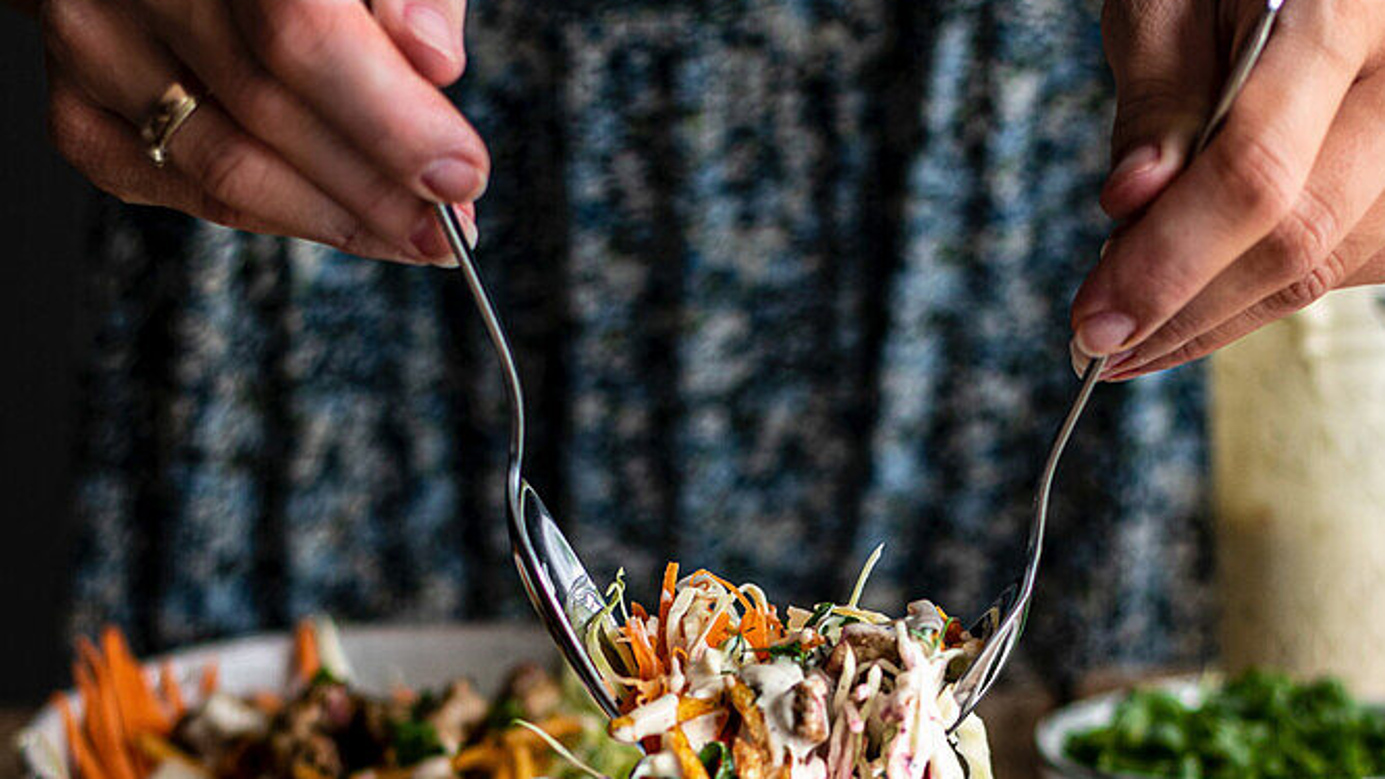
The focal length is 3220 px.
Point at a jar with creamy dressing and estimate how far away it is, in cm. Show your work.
Pixel: (1356, 489)
Opposite edges: (1352, 686), (1361, 289)
Span in pixels = √((1361 - 1352)² + (686 - 289)²) = 397 px
True span ≈ 12.6 cm
Distance = focal length · true span / span in pixels = 3220 · 12.6 / 397 = 102.2 cm
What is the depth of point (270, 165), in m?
0.725
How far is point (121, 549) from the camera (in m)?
1.289
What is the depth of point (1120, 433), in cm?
130.3
